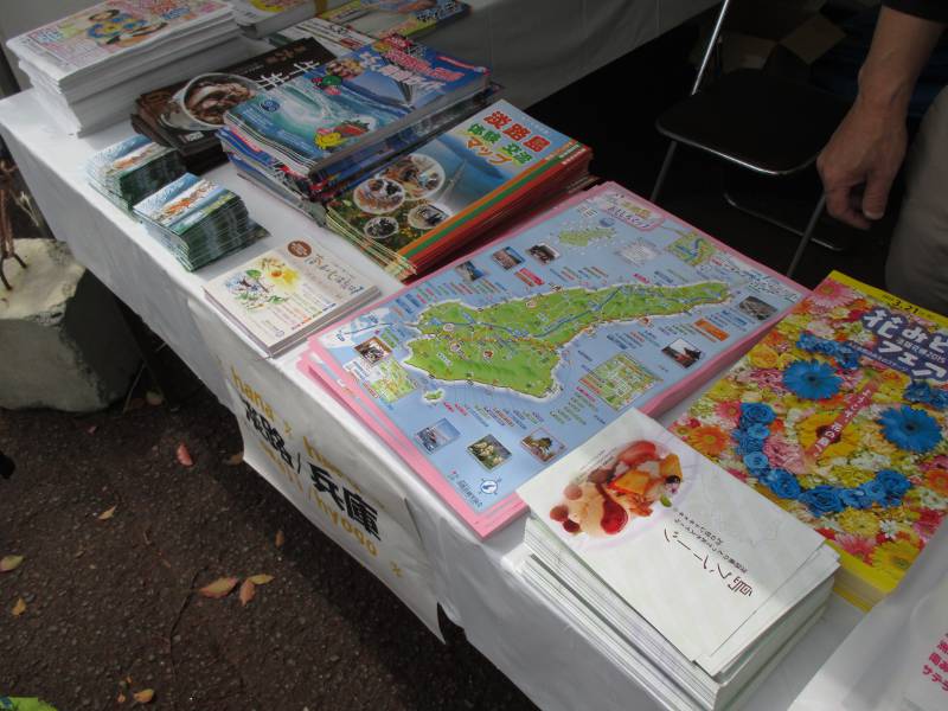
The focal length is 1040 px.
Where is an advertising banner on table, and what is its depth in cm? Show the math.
Position in the image: (321, 469)
Opposite edges: (189, 303), (440, 638)
Span in pixels = sqrt((440 - 189)^2 + (638 - 303)^2) = 419 px
True span: about 39.1 cm
Depth = focal length * true span / span in pixels = 1040 * 39.1 / 419 = 97.1 cm
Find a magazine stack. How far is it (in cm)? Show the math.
Position in the image: (347, 117)
Opposite edges: (234, 162), (485, 68)
Span in pixels = sqrt((485 - 234)^2 + (162 - 68)^2) = 268 px
True span: about 28.3 cm
Depth = focal length * true span / span in pixels = 1040 * 28.3 / 268 = 109.8 cm
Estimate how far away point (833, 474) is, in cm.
76.9
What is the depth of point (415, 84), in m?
1.117
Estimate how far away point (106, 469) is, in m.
1.525
